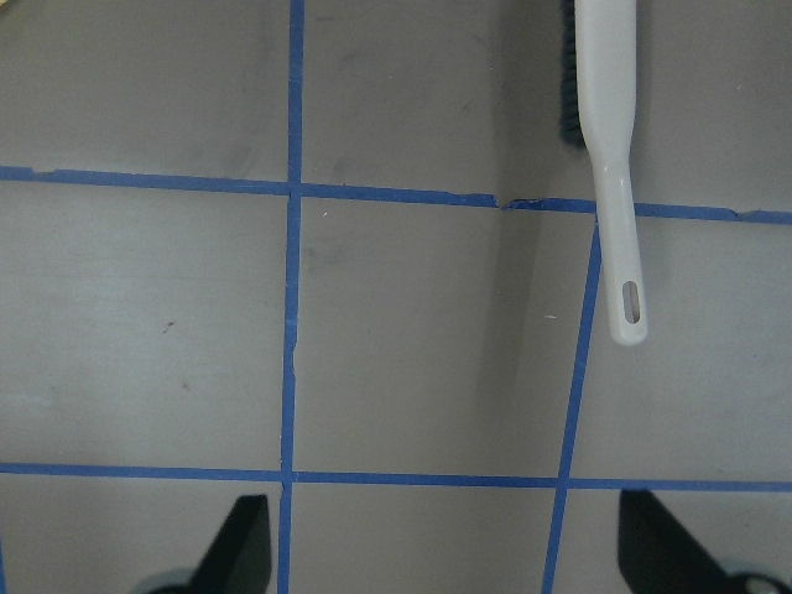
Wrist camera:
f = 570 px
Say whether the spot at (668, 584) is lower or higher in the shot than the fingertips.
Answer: lower
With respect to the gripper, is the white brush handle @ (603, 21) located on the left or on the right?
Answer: right
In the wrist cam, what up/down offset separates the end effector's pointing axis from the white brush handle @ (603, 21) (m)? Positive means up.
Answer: 0.217
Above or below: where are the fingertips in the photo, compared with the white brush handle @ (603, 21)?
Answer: below
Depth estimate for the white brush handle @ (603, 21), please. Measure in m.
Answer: 0.370
